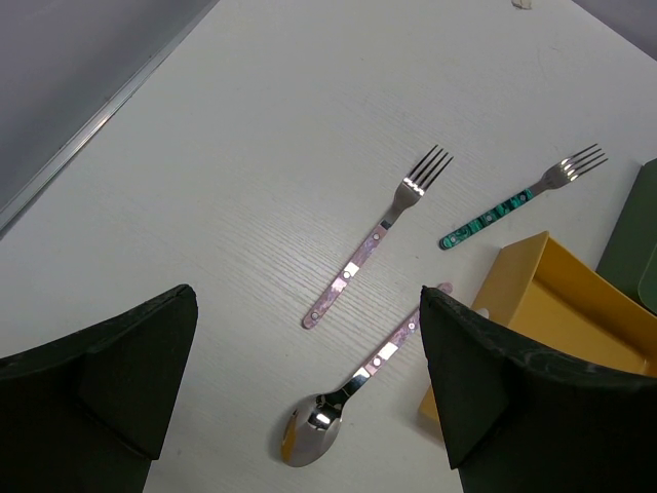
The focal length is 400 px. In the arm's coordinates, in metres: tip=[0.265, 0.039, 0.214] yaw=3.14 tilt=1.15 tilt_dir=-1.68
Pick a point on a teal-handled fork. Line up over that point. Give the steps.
Teal-handled fork: pixel (587, 159)
Where the gripper would land: (261, 328)
Error right in the image ~ 0.356 m
Error up in the image ~ 0.189 m
Image right, in the arm's axes = (cos(yaw), sin(yaw)) = (cos(3.14), sin(3.14)) = (-1.000, 0.002)
Image up, in the arm's axes = (-sin(yaw), cos(yaw)) = (-0.002, -1.000)
Move = error right * image right + error up * image up = 0.356 * (-1.000, 0.002) + 0.189 * (-0.002, -1.000) = (-0.356, -0.188) m
New position = tip + move = (0.265, 0.039) + (-0.356, -0.188) = (-0.091, -0.149) m
Length of the move = sqrt((-0.356)**2 + (-0.188)**2) = 0.403 m
Already lined up (within 0.02 m)? 0.403 >= 0.02, so no
